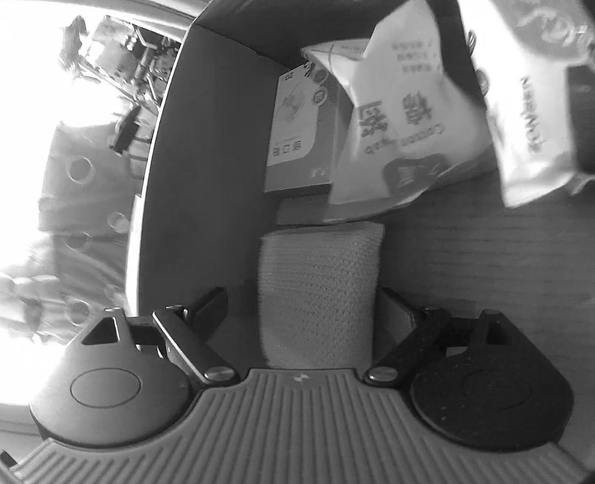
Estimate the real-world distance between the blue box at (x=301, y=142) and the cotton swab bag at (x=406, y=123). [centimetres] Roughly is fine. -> 9 cm
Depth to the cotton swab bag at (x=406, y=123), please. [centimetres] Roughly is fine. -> 13 cm
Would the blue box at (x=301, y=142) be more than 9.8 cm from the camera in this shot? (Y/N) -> Y
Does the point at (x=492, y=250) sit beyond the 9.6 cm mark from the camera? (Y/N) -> Y
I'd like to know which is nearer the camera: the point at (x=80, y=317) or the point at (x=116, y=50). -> The point at (x=116, y=50)
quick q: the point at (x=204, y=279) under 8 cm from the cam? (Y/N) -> N
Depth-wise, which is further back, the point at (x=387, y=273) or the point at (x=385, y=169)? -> The point at (x=387, y=273)
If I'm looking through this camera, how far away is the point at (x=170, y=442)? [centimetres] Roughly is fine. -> 3 cm
